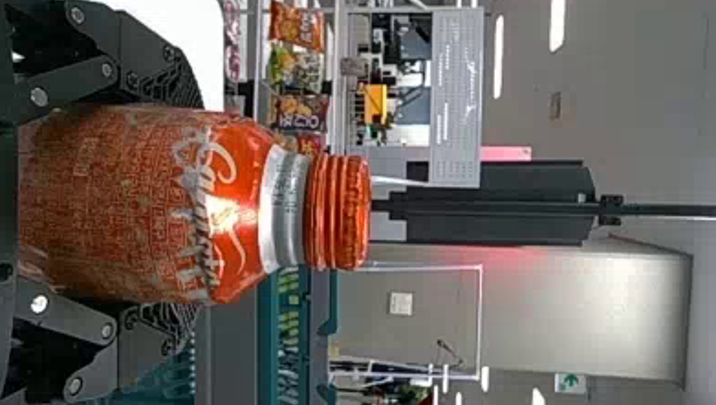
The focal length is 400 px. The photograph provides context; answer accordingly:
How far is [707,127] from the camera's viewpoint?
2126 mm

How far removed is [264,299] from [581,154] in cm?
384.6

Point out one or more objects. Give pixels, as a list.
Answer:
- red bottle (118,207)

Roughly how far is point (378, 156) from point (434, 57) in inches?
30.56

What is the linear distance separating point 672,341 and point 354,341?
174.1 centimetres

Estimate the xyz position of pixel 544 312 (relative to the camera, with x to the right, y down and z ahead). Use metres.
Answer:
(1.048, 0.617, 2.240)

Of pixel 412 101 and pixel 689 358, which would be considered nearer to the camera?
pixel 689 358

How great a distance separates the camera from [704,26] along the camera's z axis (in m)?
2.242

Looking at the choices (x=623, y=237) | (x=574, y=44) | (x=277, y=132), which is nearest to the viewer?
(x=277, y=132)

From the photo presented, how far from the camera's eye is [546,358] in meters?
2.251

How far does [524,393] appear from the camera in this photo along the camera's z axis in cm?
452.6

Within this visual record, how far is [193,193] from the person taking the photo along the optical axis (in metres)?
0.119

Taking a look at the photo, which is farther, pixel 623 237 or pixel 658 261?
pixel 623 237

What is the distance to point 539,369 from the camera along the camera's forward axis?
7.421ft

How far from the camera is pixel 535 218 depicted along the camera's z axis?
1547 mm

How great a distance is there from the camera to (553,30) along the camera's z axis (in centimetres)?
417.9

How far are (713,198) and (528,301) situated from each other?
3.451ft

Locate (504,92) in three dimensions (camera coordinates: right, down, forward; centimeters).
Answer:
(218.9, -164.6, 594.9)
